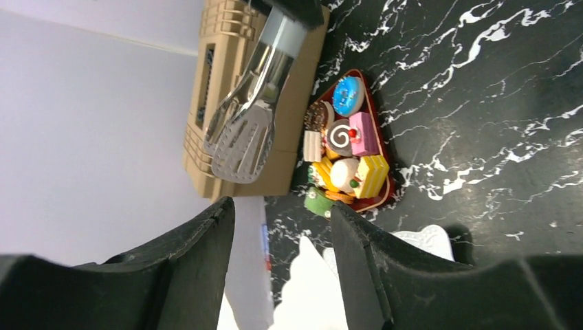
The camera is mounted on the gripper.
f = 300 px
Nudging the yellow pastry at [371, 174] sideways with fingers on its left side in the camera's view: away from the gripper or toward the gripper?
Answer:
away from the gripper
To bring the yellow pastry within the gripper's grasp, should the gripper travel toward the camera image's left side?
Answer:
no
